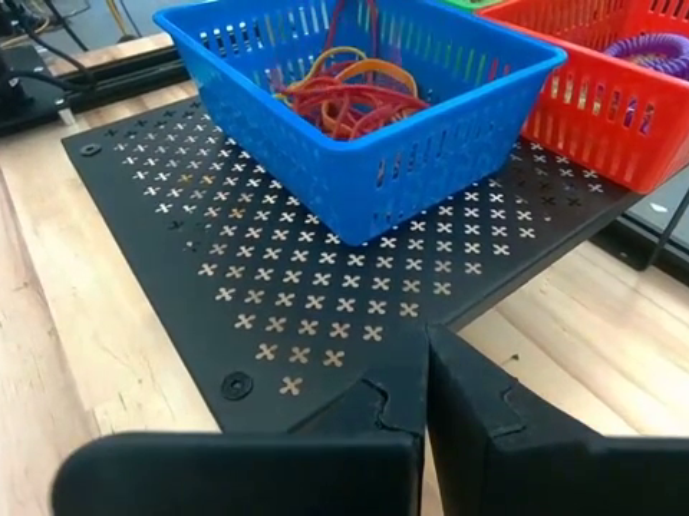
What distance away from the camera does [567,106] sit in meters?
0.20

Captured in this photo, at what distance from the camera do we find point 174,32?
20.5 centimetres

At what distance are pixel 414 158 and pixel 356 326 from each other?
0.06 metres

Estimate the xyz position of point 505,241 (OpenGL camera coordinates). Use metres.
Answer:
(0.065, 0.007, -0.183)

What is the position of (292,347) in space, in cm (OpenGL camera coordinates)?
(-1.7, -3.0, -15.7)

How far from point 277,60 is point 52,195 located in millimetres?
318

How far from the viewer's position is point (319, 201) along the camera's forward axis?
7.16 inches

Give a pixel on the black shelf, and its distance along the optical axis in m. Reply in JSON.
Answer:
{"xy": [361, 287], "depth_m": 0.173}

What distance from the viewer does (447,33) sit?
0.21 metres

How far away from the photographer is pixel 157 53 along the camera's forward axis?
635mm

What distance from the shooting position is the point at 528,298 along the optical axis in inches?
13.08

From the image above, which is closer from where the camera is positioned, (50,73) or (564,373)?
(564,373)

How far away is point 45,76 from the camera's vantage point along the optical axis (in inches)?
22.10

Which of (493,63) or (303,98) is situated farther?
(303,98)

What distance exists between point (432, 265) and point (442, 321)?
2.7cm

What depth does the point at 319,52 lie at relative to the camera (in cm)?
27.1

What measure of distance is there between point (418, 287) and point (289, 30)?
0.558 feet

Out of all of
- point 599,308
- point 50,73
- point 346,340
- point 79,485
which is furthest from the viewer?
point 50,73
